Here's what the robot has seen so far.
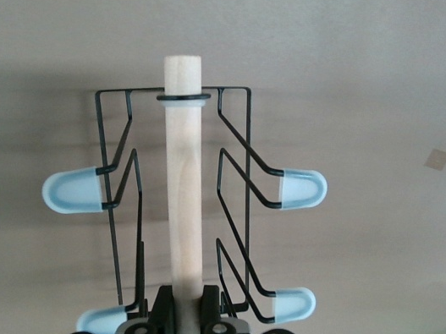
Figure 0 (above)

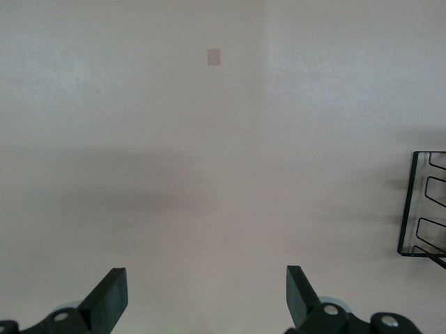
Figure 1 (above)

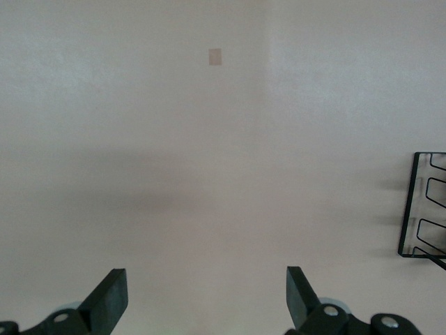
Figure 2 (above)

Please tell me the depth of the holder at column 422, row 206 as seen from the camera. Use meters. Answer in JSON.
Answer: {"value_m": 0.558}
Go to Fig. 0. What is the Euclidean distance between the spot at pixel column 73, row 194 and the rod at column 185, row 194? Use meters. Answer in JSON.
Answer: {"value_m": 0.050}
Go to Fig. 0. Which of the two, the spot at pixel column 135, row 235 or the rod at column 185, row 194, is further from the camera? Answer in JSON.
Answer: {"value": "spot at pixel column 135, row 235"}
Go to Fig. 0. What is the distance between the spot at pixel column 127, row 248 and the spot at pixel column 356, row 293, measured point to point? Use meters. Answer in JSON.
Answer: {"value_m": 0.329}
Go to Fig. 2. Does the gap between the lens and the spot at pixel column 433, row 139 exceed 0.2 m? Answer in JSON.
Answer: {"value": true}
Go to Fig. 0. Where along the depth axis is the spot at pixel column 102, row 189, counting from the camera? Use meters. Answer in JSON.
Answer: {"value_m": 0.334}
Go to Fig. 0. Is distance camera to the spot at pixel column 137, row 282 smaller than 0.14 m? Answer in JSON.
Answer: {"value": false}
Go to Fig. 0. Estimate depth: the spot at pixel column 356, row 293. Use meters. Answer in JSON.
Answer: {"value_m": 0.470}
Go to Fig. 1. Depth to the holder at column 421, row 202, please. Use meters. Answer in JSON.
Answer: {"value_m": 0.556}
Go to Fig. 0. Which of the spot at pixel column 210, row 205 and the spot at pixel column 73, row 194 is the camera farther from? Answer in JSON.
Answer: {"value": "spot at pixel column 210, row 205"}
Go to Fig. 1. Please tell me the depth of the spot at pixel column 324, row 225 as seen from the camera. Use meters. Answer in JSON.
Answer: {"value_m": 0.571}
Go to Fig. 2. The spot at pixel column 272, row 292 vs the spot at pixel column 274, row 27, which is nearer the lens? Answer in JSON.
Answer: {"value": "spot at pixel column 274, row 27"}
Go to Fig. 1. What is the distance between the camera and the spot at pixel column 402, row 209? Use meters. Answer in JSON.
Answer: {"value_m": 0.560}
